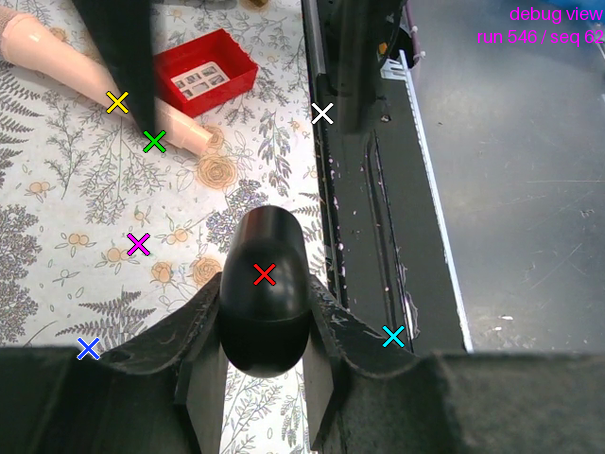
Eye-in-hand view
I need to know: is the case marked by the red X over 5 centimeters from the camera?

yes

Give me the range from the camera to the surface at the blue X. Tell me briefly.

Roughly 30.9 centimeters from the viewpoint.

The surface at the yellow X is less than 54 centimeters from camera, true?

yes

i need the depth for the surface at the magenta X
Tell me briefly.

Maybe 35.3 centimeters.

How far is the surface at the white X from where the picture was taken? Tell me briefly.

47.9 centimeters from the camera.

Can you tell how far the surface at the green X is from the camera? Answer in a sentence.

It's 39.8 centimeters away.

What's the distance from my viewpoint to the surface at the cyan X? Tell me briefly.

About 39.5 centimeters.

